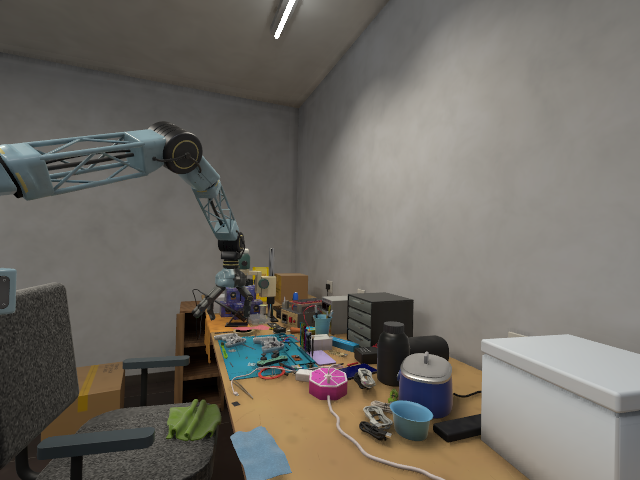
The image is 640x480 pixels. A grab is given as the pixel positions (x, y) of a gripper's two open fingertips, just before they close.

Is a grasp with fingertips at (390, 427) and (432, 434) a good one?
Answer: Yes

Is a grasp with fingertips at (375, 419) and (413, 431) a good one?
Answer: No

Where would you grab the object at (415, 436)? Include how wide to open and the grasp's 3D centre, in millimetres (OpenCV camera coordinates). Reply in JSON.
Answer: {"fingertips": [[389, 425], [430, 438]], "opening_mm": 89, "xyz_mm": [197, 424, 715]}

